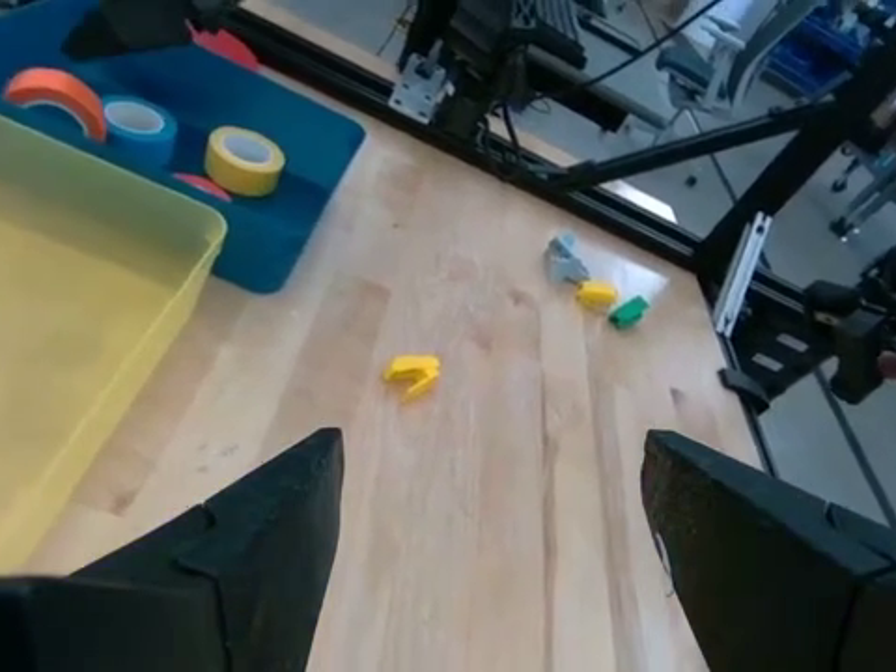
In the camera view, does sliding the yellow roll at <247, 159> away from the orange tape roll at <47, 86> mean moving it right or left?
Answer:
Right
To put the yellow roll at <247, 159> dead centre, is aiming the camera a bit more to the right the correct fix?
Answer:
No
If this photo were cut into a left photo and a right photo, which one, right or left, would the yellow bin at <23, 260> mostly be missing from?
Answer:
Right
